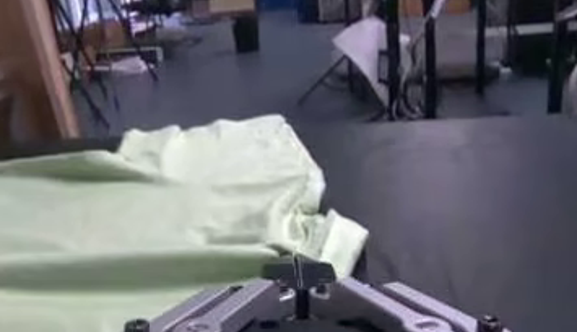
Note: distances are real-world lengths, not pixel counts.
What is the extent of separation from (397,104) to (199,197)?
6.633 ft

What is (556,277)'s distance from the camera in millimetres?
284

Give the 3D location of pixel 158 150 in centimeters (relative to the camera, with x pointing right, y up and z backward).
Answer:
(-12.0, 1.5, -48.6)

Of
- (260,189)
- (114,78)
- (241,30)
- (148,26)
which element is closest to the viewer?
(260,189)

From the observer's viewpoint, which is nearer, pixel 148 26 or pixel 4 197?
pixel 4 197

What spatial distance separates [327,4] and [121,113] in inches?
137.48

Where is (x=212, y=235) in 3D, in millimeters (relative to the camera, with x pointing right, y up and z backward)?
(-49, -43, -342)

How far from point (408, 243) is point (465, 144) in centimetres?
16.1

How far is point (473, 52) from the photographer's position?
3709 mm

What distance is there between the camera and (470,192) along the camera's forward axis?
0.38 m

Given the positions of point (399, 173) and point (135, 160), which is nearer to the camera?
point (399, 173)

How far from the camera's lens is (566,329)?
249mm

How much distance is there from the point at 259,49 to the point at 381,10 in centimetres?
164.6

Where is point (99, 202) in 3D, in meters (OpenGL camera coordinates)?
(-0.145, -0.028, -0.408)

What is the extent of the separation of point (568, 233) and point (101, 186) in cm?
34.1

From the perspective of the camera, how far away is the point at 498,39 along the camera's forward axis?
3868mm

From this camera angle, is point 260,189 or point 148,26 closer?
point 260,189

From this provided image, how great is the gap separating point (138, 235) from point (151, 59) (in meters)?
5.09

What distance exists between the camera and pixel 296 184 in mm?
391

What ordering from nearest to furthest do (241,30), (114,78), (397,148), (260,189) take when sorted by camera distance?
1. (260,189)
2. (397,148)
3. (114,78)
4. (241,30)

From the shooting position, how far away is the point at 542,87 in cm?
322.0

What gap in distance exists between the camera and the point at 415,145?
1.506 ft

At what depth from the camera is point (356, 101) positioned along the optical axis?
10.891 ft
